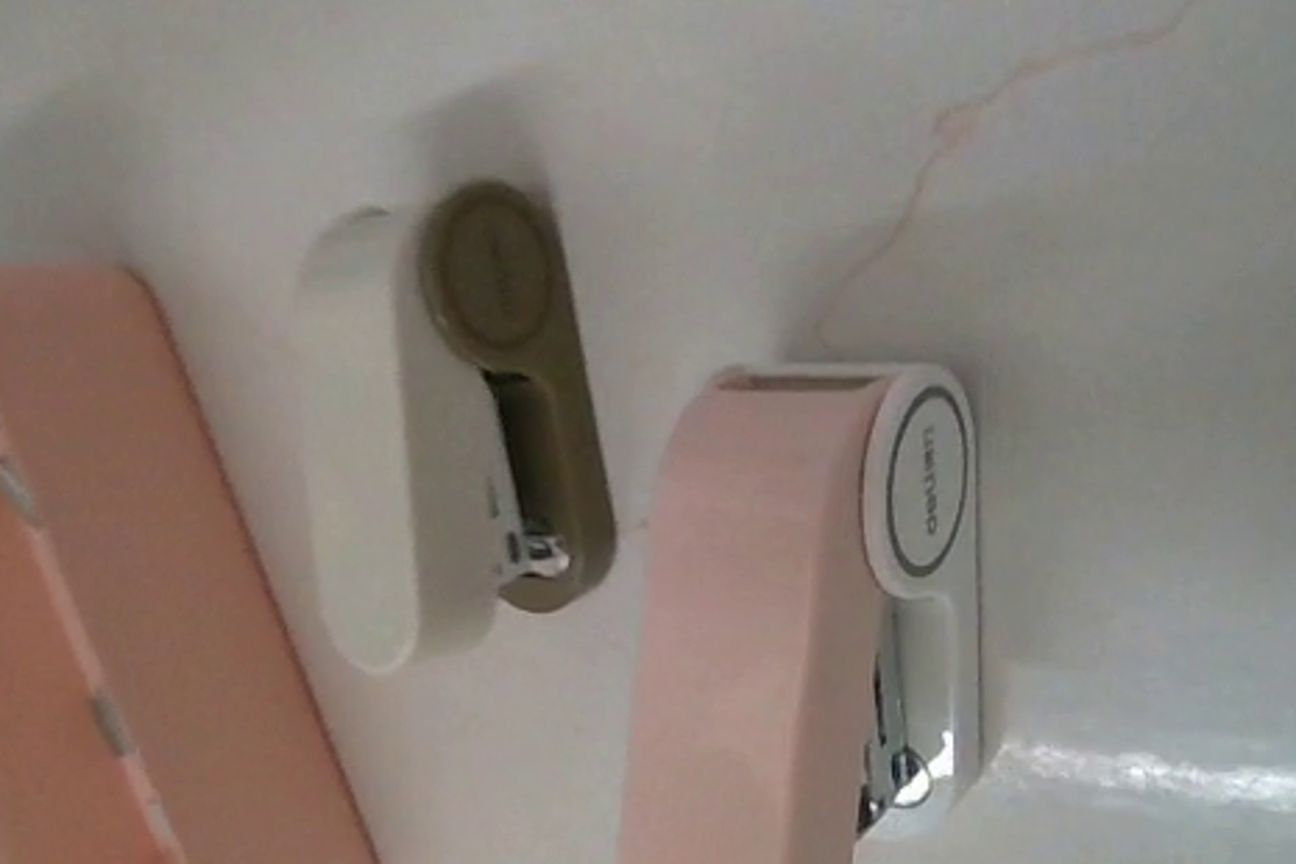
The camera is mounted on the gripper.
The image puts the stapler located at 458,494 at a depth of 0.148 m.
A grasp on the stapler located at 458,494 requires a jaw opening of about 0.042 m.
